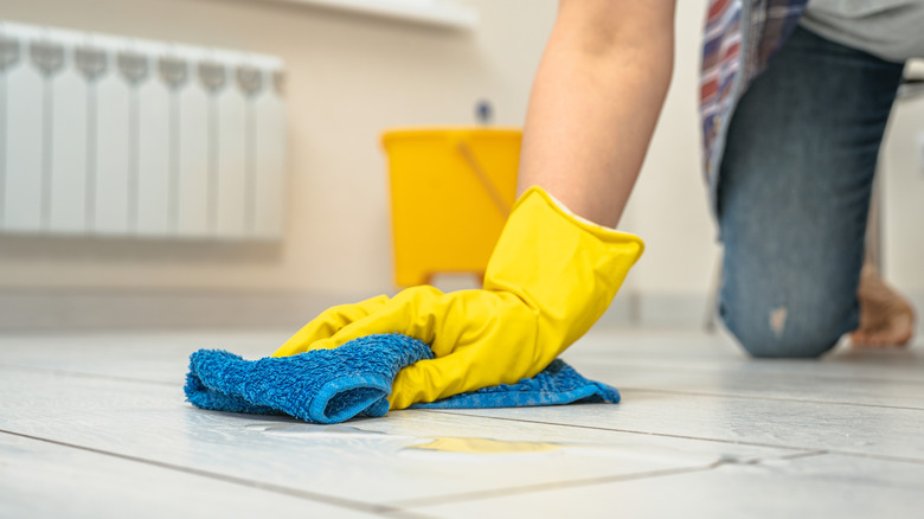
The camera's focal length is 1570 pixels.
A gripper closing on the yellow rubber glove at x=498, y=315 needs an opening of about 9 centimetres.
The real-world width of the yellow mop bucket at x=449, y=197 is close to 29 centimetres.
Relative to the camera, the blue microfiber cloth at x=359, y=384 sits at a depth of 107 centimetres.
Seen from the camera, the yellow rubber glove at x=498, y=315 lies at a depth of 117 centimetres.
